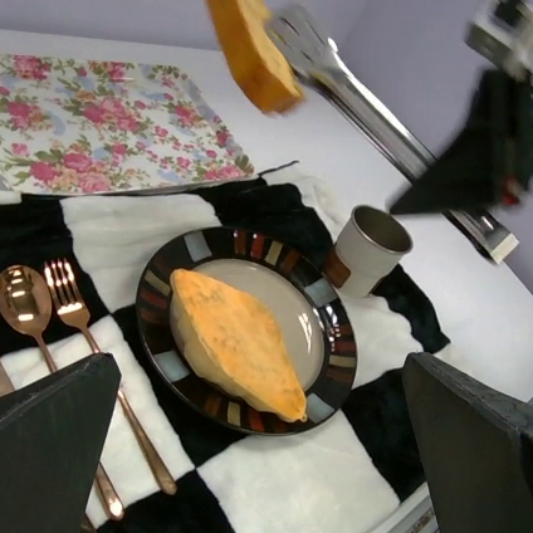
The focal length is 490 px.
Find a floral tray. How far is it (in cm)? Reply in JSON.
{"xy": [68, 126], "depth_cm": 53.1}
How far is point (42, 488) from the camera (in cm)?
10.1
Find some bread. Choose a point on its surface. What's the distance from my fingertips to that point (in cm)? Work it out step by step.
Where the fingertips would meet: at (258, 362), depth ≈ 14.9 cm
Bread: at (230, 340), depth ≈ 39.8 cm
Forward = object depth - fingertip depth = 39.8 - 14.9 = 24.9 cm
Right of the fingertips ≈ -3.2 cm
Down from the fingertips ≈ 0.9 cm
Distance = √(forward² + right² + down²) = √(24.9² + (-3.2)² + 0.9²) = 25.1 cm
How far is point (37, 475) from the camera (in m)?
0.099
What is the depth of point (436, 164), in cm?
37.1
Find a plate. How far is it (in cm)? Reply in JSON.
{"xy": [253, 263], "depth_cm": 51.3}
